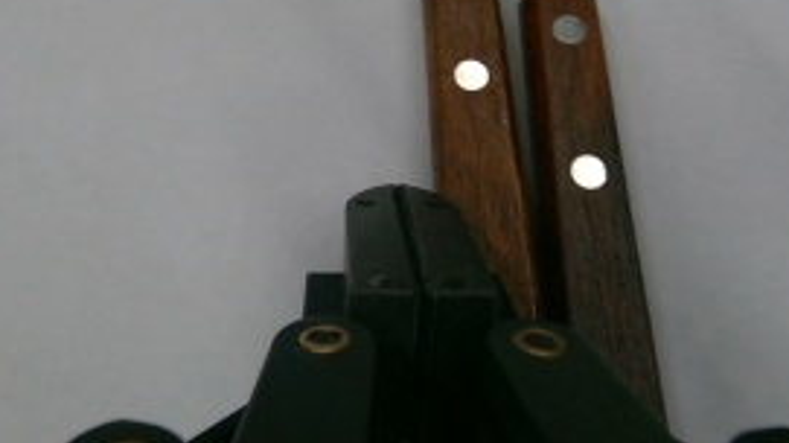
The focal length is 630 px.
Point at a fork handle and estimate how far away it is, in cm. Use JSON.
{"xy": [586, 147], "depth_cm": 10.7}
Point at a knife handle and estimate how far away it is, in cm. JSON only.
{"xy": [473, 88], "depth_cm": 10.9}
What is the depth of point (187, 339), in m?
0.109
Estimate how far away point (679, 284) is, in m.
0.106
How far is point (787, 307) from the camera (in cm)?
10.4
